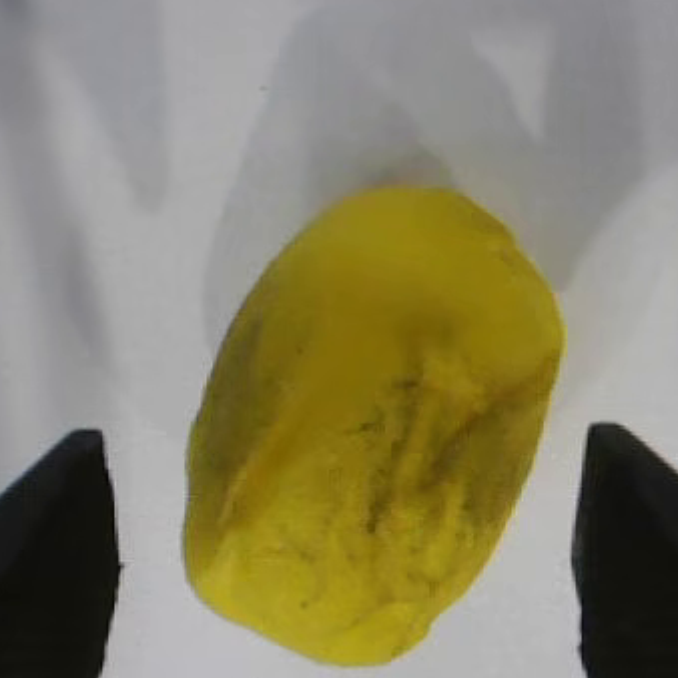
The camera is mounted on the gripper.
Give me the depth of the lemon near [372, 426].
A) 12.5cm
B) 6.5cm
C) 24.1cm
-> A
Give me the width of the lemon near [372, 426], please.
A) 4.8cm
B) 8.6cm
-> A
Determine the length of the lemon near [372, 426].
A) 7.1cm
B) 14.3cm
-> A
